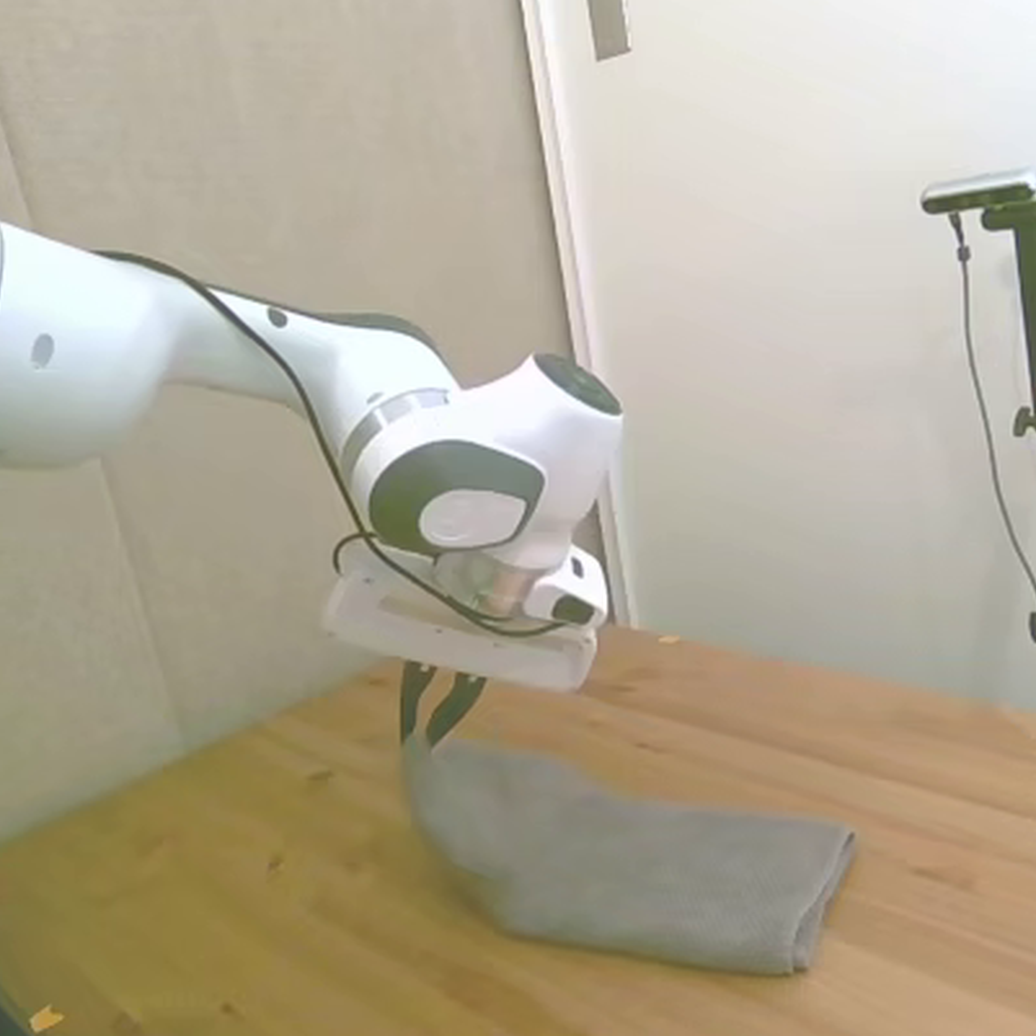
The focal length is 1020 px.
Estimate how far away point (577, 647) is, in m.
0.767
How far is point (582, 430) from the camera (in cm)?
64.8
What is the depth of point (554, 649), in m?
0.771
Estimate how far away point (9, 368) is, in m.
0.425
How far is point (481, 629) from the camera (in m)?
0.751
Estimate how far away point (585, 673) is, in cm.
78.1
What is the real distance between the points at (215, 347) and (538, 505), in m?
0.215
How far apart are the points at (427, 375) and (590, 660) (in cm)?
25.7
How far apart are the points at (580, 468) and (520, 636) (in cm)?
16.6
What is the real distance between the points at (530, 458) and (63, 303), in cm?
27.4
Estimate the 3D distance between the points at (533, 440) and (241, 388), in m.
0.182
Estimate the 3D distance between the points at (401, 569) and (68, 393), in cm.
29.7
